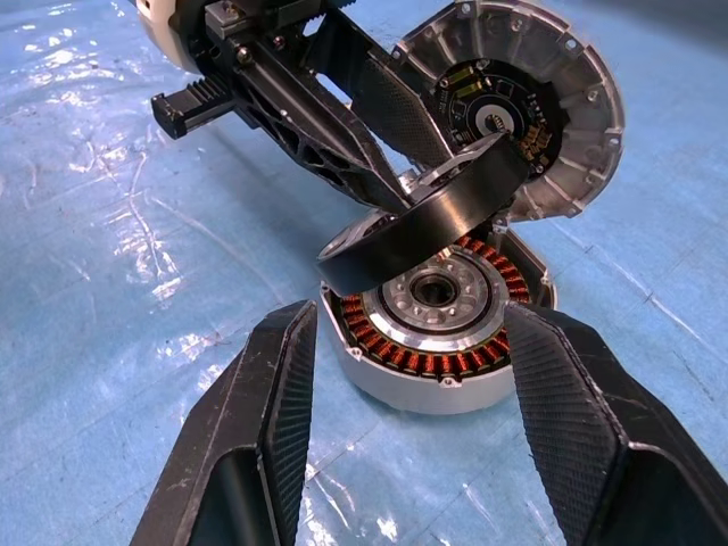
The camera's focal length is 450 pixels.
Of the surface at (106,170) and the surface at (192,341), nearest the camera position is the surface at (192,341).
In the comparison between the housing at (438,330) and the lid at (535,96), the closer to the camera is the lid.
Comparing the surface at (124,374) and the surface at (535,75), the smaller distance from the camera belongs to the surface at (535,75).
